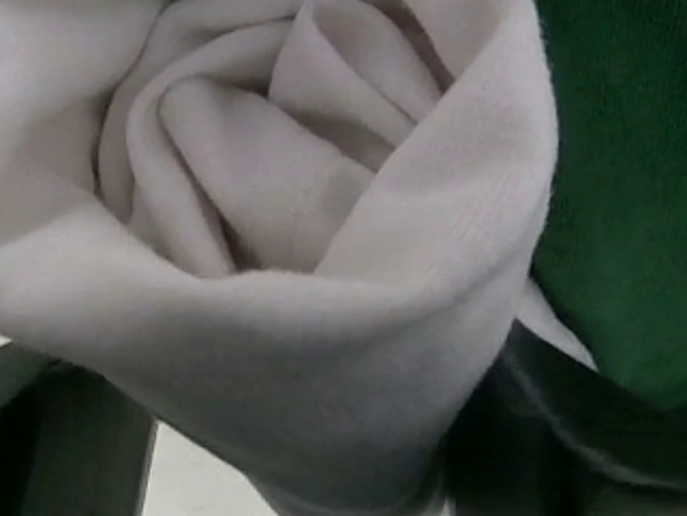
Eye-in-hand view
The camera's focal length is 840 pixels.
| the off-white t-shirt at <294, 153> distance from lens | 0.10 m. |
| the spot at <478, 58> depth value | 0.09 m. |
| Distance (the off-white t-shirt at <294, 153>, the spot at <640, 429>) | 0.05 m. |
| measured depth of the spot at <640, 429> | 0.08 m. |
